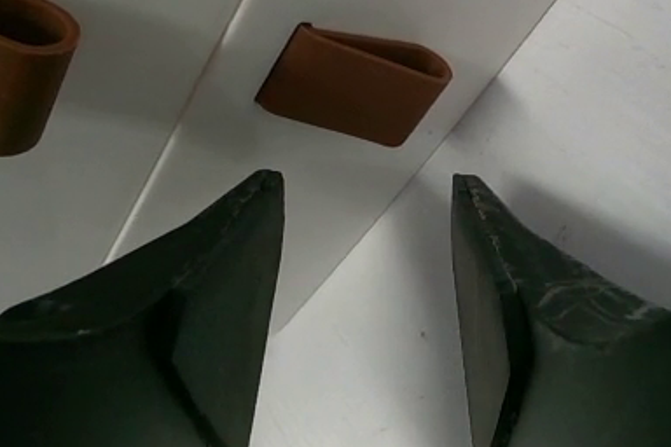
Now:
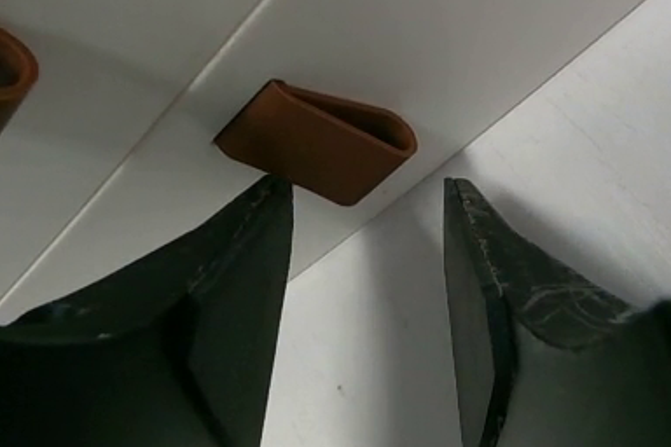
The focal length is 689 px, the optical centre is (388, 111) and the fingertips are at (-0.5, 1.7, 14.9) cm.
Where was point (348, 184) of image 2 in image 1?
[392, 123]
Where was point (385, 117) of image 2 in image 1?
[415, 50]
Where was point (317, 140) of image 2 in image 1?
[354, 78]
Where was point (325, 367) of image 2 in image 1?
[398, 321]
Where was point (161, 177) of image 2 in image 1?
[212, 141]
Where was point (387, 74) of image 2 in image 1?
[407, 2]
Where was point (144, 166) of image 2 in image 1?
[194, 131]
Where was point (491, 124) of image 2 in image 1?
[521, 42]
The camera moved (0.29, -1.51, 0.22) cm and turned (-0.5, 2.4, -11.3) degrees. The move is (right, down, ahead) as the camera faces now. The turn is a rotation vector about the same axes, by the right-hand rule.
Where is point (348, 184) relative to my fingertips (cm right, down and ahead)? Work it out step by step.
Match in image 1: (392, 123)
Lens distortion: small
With the camera's turn undone = (392, 123) rotated by (0.5, -2.4, 11.3) degrees = (361, 115)
Shift in y = 115 - 184 = -69 px
Pixels from centre = 115 - 111 = 4 px
Depth = (focal length · move down - pixels from centre · move ahead) / shift = (689 · (-1.51) - 4 · 0.22) / (-69) = (-1040.39 - 0.88) / (-69) = -1041.27 / (-69) = 15.1 cm
Right of the camera = (x - centre x) · depth / focal length = (348 - 388) · 15.1 / 689 = -0.9 cm
Down from the camera = (y - centre y) · depth / focal length = (184 - 111) · 15.1 / 689 = 1.6 cm
Offset = (right, down, depth) - fingertips = (-0.9, 1.6, 15.1) - (-0.5, 1.7, 14.9) = (-0.4, -0.1, 0.2) cm
Between the fingers? yes
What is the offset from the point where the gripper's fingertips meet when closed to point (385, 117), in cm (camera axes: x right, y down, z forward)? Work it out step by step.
Match in image 1: (415, 50)
Lens distortion: small
With the camera's turn undone = (415, 50) rotated by (0.5, -2.4, 11.3) degrees = (398, 48)
Shift in y = 48 - 117 = -69 px
Pixels from centre = 48 - 111 = -63 px
Depth = (focal length · move down - pixels from centre · move ahead) / shift = (689 · (-1.51) - (-63) · 0.22) / (-69) = (-1040.39 - (-13.86)) / (-69) = -1026.53 / (-69) = 14.9 cm
Right of the camera = (x - centre x) · depth / focal length = (385 - 388) · 14.9 / 689 = -0.1 cm
Down from the camera = (y - centre y) · depth / focal length = (117 - 111) · 14.9 / 689 = 0.1 cm
Offset = (right, down, depth) - fingertips = (-0.1, 0.1, 14.9) - (-0.5, 1.7, 14.9) = (0.4, -1.6, 0.0) cm
Between the fingers? maybe
